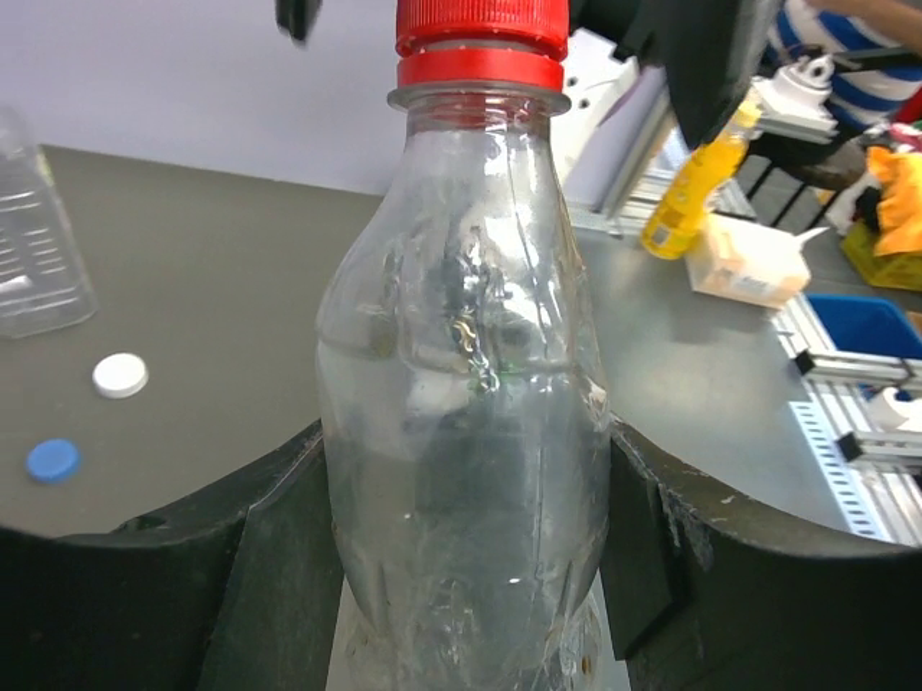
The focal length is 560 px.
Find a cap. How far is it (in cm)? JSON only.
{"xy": [520, 35], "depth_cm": 8.9}
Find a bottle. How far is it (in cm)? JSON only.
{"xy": [466, 416], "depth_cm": 9.0}
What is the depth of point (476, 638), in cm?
10.2
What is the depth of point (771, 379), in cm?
71.6
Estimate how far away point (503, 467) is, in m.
0.093
